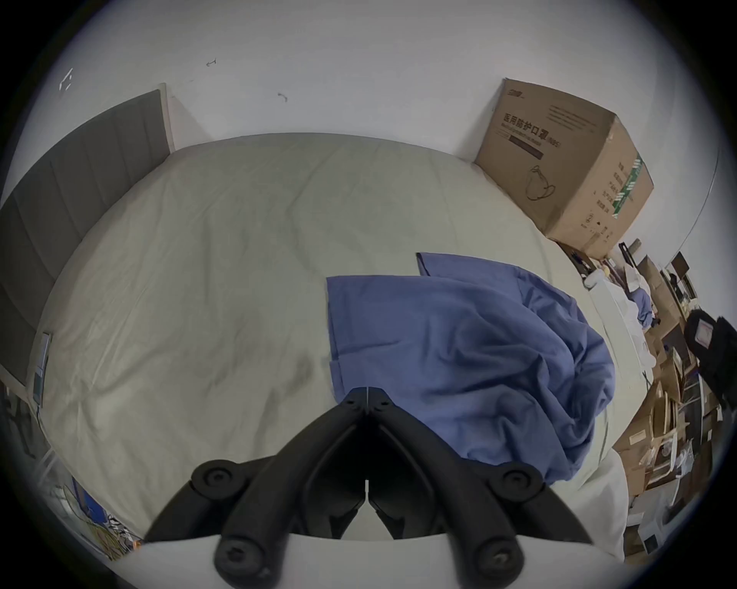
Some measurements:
Q1. What depth would a depth sensor at the camera report for the point at column 296, row 211? Roughly is fine. Tell me briefly.
A1. Roughly 0.36 m from the viewpoint.

Q2. The point at column 487, row 119 further away than the point at column 341, row 166?
A2. yep

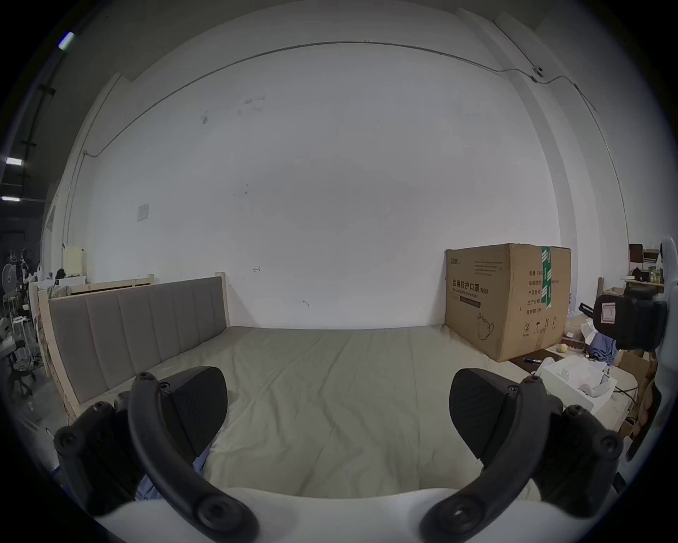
Q3. What depth would a depth sensor at the camera report for the point at column 472, row 241? Roughly is fine. Tell me briefly.
A3. Roughly 1.20 m from the viewpoint.

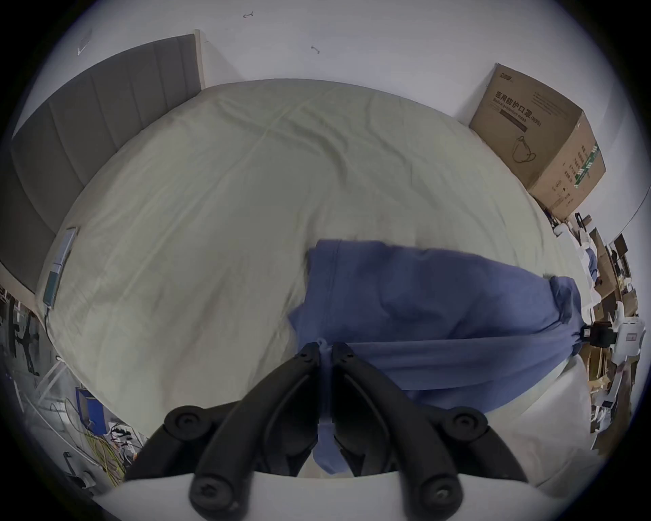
Q4. What depth would a depth sensor at the camera report for the point at column 390, row 424? Roughly is fine. Tell me briefly.
A4. Roughly 0.04 m from the viewpoint.

